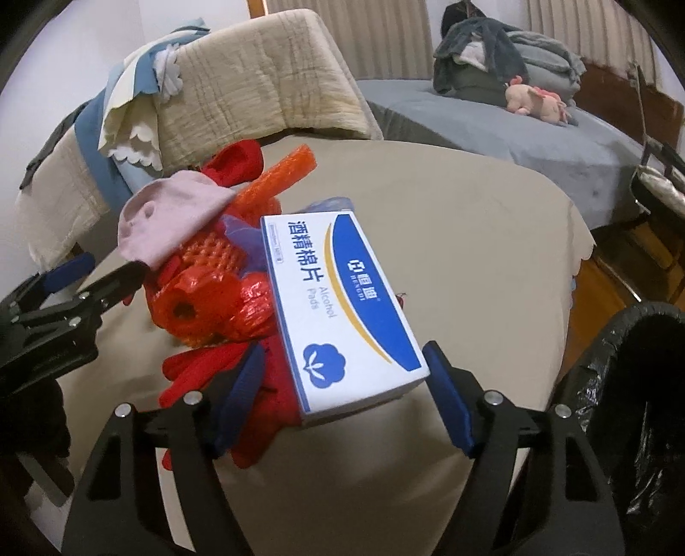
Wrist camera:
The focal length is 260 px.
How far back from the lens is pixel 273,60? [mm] 353 mm
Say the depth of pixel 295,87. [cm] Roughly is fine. 40 cm
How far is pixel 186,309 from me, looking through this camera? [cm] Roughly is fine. 12 cm
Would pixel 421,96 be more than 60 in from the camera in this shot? nope
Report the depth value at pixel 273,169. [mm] 174 mm
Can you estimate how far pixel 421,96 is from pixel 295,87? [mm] 865 mm
